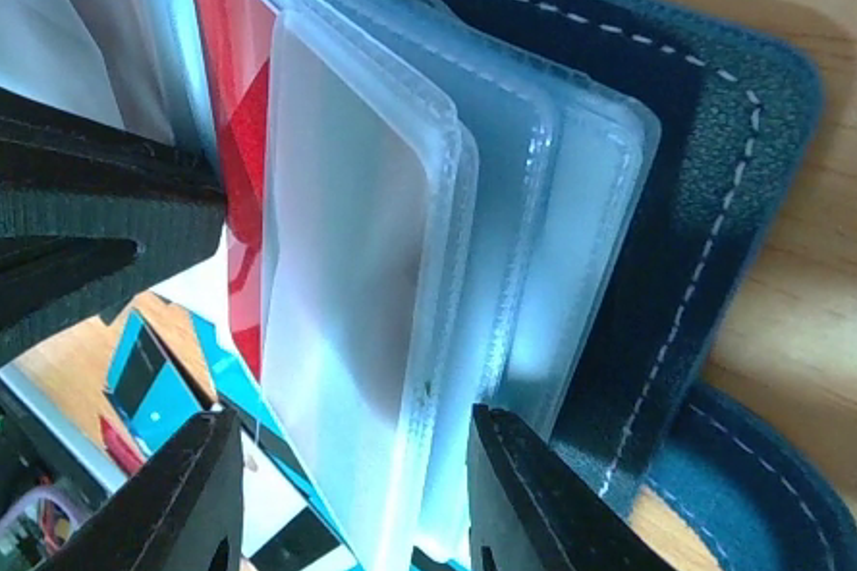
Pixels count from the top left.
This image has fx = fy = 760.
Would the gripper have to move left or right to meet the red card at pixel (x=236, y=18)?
left
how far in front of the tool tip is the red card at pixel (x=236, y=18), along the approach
2.2 centimetres
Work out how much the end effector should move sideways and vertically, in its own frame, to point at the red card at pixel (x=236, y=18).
1.5 centimetres to the left, then 4.9 centimetres up
